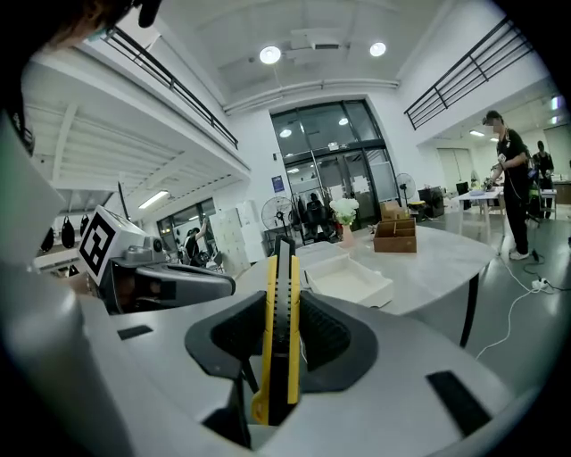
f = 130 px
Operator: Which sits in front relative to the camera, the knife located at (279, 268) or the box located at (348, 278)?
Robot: The knife.
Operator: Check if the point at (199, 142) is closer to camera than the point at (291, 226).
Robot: Yes.
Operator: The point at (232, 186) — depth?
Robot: About 389 centimeters.
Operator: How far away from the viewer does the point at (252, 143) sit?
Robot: About 370 centimeters.
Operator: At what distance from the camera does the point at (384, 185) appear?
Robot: About 373 centimeters.
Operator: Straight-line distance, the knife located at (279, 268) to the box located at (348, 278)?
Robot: About 42 centimeters.
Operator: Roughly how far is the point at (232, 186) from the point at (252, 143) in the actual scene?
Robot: About 146 centimeters.
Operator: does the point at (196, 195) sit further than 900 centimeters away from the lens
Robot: No.
